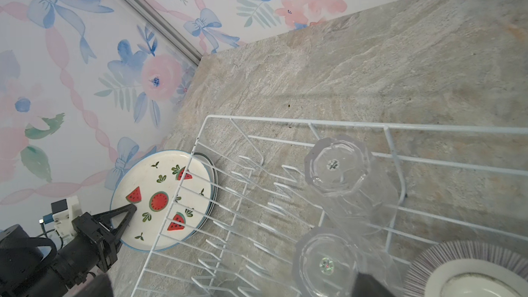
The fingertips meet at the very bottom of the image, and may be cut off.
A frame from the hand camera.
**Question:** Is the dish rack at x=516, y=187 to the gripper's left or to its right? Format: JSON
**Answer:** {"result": "right"}

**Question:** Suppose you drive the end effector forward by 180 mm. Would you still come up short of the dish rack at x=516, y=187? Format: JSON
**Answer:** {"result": false}

